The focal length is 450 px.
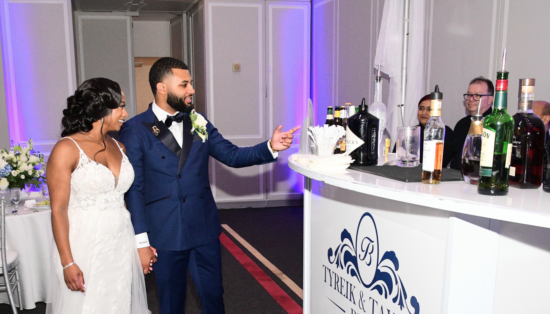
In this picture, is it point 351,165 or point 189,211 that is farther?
point 189,211

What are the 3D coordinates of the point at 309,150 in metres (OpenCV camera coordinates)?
(0.20, -0.04, 2.58)

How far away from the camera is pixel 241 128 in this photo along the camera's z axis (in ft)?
23.5

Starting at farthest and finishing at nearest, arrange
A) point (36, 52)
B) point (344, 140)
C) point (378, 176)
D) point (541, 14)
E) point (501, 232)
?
point (36, 52) → point (541, 14) → point (344, 140) → point (378, 176) → point (501, 232)

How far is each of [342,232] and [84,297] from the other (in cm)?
128

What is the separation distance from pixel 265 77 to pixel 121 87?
116 inches

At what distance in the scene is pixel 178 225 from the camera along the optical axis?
7.96 feet

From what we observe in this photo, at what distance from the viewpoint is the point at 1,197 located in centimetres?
392

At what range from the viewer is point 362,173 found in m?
1.79

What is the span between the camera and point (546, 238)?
139 cm

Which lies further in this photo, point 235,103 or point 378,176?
point 235,103

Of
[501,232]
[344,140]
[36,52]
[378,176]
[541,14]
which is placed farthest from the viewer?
[36,52]

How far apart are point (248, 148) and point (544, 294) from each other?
1725mm

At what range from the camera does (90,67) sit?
7975 mm

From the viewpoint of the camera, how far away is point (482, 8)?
3.82 m

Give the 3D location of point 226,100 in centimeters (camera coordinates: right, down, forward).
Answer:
(-75, -87, 705)

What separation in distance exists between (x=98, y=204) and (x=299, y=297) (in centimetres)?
220

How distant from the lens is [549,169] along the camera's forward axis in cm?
143

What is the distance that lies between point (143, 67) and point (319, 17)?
3.94 m

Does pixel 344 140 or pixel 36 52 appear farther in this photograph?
pixel 36 52

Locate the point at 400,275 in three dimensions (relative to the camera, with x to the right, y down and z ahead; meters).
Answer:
(0.44, 0.41, 1.57)

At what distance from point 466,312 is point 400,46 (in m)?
3.01

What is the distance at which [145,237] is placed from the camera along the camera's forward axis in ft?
7.79
